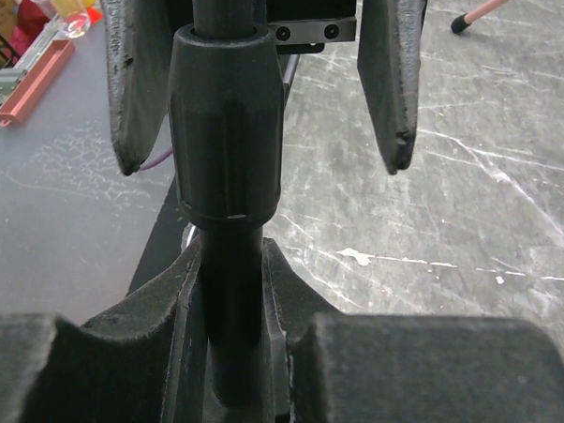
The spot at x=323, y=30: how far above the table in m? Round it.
Its height is 0.30 meters.

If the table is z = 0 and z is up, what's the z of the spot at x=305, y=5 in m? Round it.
Its height is 0.31 meters.

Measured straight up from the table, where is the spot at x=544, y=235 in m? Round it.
It's 0.00 meters up.

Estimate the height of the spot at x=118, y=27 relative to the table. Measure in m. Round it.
Its height is 0.35 meters.

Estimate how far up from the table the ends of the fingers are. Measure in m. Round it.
The drop is 0.27 meters.

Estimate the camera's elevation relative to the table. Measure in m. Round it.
It's 0.40 meters up.

